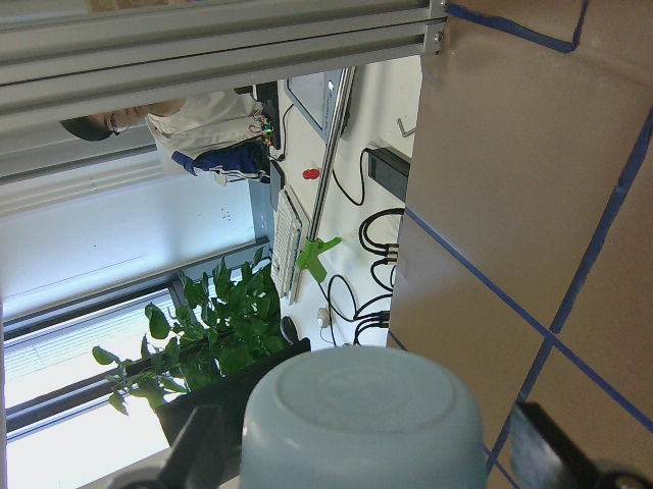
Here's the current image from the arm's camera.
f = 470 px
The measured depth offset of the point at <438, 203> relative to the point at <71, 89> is 8.7 inches.
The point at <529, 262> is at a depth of 17.6 inches.
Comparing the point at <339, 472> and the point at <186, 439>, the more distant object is the point at <186, 439>.
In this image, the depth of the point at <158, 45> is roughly 13.2 inches.
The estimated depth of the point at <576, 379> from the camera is 17.3 inches.
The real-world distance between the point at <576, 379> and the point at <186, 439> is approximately 16.5 inches.
